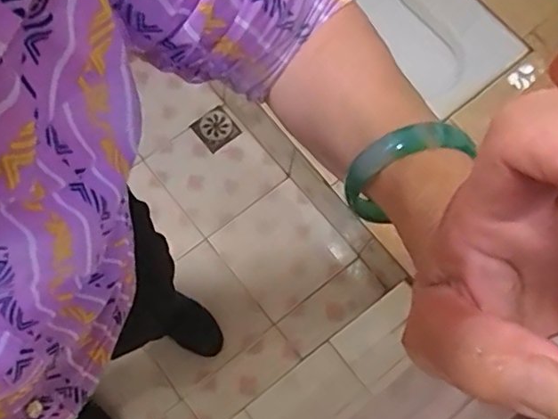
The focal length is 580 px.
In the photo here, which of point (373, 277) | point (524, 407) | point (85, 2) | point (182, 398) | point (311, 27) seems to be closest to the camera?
point (524, 407)

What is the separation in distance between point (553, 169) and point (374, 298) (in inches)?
48.32

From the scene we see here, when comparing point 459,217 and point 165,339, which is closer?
point 459,217

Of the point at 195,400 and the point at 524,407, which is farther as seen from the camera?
the point at 195,400

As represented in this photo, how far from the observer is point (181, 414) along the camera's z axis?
1195 millimetres

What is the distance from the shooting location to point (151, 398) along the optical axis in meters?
1.200

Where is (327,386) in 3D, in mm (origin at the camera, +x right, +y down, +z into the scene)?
(105, 380, 1248)

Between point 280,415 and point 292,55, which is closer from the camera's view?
point 292,55

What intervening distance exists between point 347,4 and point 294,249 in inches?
41.80

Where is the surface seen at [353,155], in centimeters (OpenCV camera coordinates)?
(3.6, -2.6, 28.3)

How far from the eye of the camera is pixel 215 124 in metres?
1.395

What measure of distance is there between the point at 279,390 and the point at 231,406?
10.9 cm

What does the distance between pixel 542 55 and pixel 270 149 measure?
63.0cm

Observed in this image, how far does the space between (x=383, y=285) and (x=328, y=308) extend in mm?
134

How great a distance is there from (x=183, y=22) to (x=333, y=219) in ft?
3.530

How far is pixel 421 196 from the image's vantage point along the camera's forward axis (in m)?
0.242

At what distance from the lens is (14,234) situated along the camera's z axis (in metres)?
0.238

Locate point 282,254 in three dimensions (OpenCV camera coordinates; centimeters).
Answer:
(0.8, 10.7, 137.4)

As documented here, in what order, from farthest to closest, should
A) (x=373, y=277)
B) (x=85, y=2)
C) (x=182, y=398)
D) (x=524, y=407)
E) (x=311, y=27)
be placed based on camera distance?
(x=373, y=277)
(x=182, y=398)
(x=311, y=27)
(x=85, y=2)
(x=524, y=407)

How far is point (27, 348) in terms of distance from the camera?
294 millimetres

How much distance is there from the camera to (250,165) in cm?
139.4

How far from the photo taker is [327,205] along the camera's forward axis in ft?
4.344

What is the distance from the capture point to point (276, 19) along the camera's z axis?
306 mm
